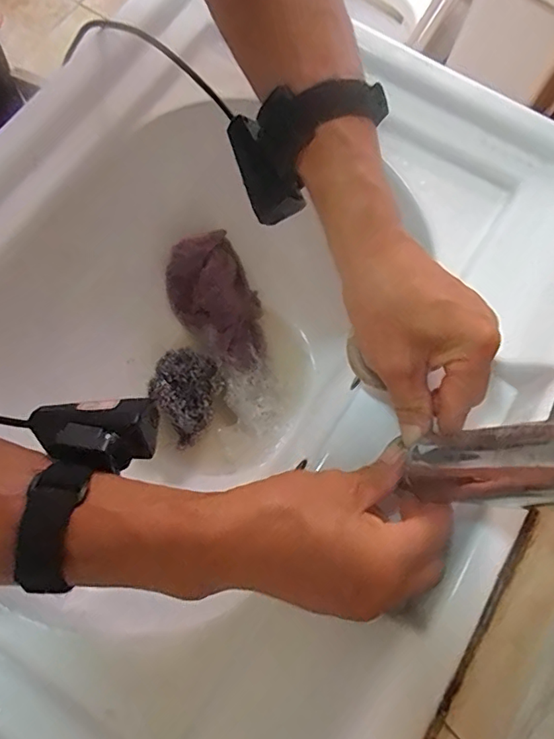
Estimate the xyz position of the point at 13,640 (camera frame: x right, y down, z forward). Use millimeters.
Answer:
(-170, 175, 331)

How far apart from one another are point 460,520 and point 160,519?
18.9cm

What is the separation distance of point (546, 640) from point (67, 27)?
184.9 cm

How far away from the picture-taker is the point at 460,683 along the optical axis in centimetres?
27.4

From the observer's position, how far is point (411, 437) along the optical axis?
33.6cm

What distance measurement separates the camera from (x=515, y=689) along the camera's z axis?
0.230m

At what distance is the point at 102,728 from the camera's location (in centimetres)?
31.5

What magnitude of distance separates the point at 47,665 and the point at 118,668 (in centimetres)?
4.4

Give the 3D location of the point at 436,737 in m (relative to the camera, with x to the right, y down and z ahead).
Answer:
(0.082, 0.188, 0.263)

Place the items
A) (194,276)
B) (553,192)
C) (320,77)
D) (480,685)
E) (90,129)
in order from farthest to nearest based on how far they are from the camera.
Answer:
(90,129) → (194,276) → (553,192) → (320,77) → (480,685)

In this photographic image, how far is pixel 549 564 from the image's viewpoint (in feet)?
0.866

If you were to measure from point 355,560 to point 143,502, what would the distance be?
0.112 m

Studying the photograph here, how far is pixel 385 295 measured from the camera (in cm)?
29.5

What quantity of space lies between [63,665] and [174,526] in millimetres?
159

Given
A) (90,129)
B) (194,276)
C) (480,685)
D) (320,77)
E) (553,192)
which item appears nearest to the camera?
(480,685)

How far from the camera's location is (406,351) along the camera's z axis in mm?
306

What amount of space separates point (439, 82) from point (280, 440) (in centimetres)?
35.3

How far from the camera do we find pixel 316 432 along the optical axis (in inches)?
20.14

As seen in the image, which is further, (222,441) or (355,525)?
(222,441)

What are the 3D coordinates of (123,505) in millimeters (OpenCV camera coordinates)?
(-78, 70, 263)

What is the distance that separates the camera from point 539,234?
43.3 cm

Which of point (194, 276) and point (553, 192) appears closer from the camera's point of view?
point (553, 192)

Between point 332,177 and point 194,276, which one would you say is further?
point 194,276
